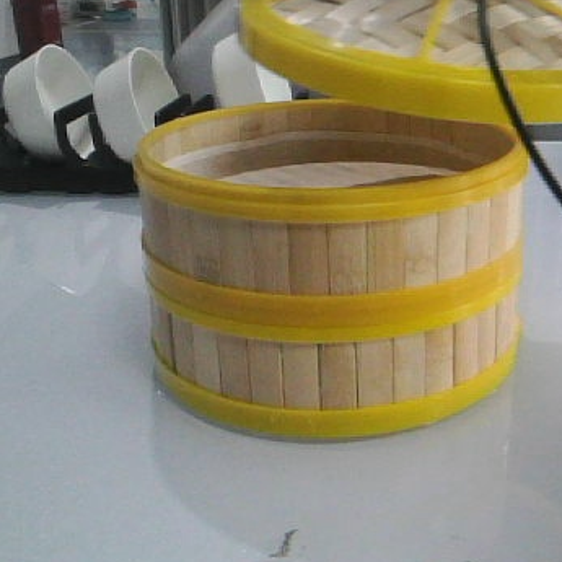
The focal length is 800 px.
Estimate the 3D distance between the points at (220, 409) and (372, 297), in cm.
10.1
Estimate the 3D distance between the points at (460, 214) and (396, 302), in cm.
5.2
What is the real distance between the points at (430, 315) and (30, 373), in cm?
24.7
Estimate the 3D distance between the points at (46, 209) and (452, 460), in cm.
52.9
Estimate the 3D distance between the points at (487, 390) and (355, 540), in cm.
13.3
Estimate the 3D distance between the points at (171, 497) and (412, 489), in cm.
11.1
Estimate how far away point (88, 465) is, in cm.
39.0
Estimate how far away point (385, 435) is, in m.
0.405
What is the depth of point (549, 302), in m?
0.552
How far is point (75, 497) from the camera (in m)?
0.366
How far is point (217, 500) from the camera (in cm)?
36.5
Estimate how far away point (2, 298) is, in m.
0.566
